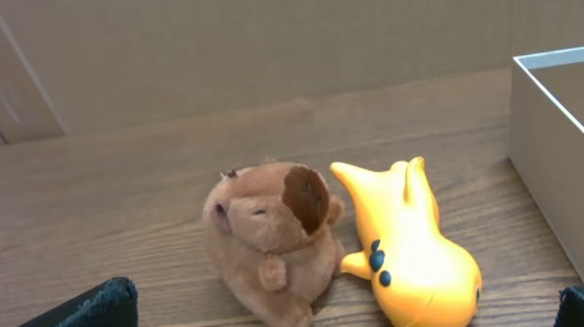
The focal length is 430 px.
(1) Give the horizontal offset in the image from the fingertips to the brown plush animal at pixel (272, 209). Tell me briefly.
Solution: 4.5 centimetres left, more or less.
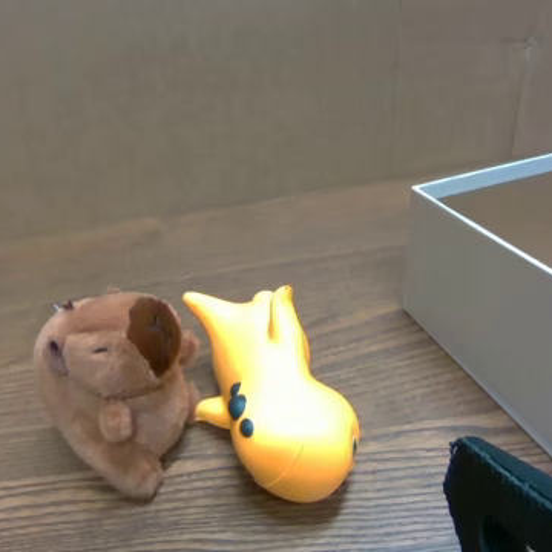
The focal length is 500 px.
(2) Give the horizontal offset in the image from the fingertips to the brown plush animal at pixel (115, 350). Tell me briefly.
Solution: 4.5 centimetres left, more or less.
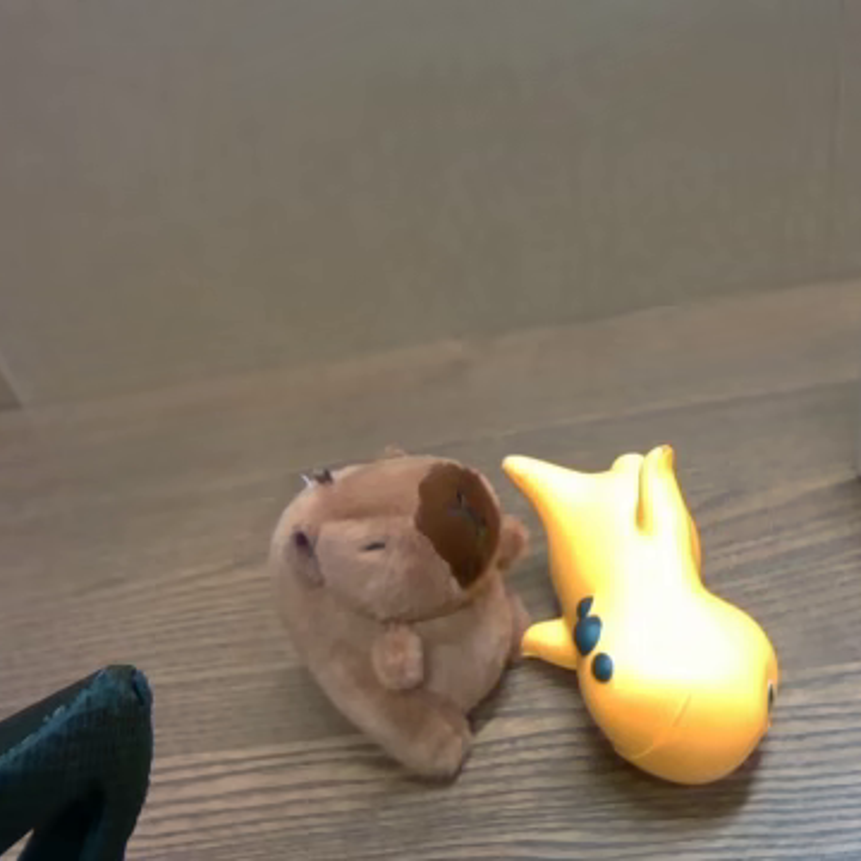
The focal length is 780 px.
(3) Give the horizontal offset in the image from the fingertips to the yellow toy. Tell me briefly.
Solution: 3.8 centimetres right, more or less.
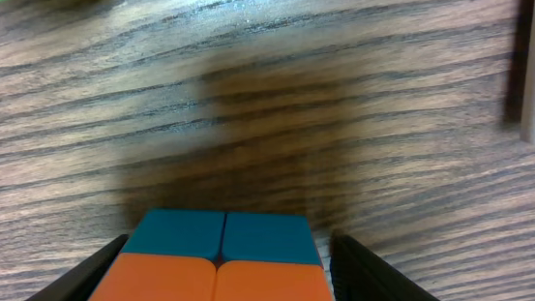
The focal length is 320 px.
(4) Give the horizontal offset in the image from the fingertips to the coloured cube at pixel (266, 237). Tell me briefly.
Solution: 1.0 centimetres right, more or less.
